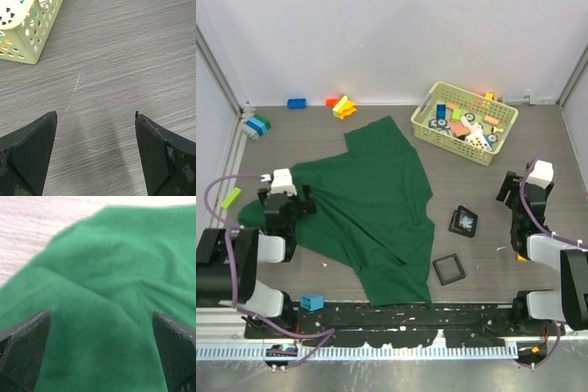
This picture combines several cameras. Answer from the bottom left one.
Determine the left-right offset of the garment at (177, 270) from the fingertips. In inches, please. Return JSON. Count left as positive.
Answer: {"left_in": -3.4}
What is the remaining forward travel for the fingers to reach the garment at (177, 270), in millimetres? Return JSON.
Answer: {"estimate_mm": 66}
